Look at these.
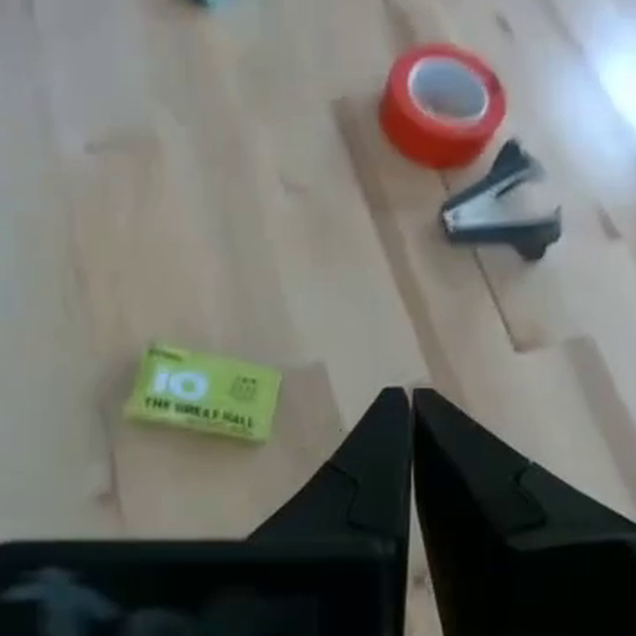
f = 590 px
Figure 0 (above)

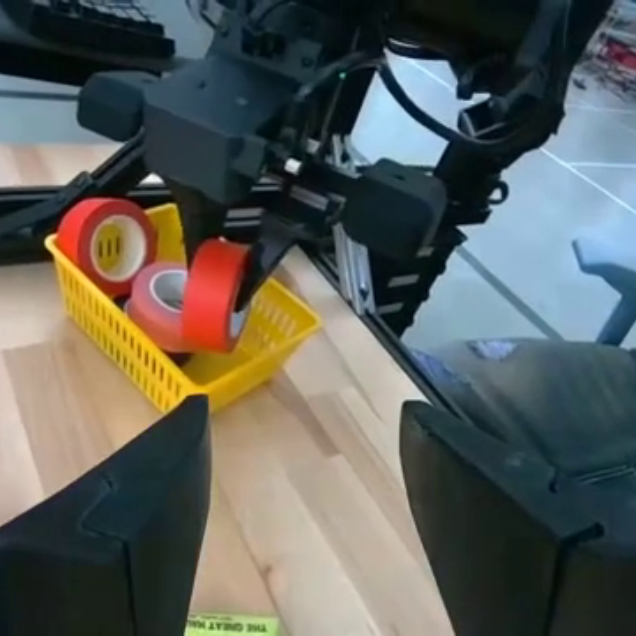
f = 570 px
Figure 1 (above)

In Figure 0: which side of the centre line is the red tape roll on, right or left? Right.
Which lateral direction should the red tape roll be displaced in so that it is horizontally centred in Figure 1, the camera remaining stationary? Right.
